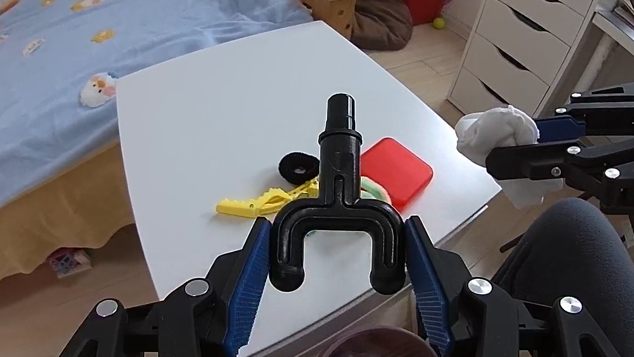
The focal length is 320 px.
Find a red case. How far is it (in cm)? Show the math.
Location: (387, 162)
Edge pixels: (371, 147), (418, 192)
Size in the image = sqrt((418 - 371)^2 + (192 - 147)^2) = 65 px
Actual size ≈ 6.1 cm
Distance = focal length * actual size / size in the image = 320 * 6.1 / 65 = 30.0 cm
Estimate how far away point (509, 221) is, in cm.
85.3
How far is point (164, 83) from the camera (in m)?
0.36
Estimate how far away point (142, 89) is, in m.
0.35
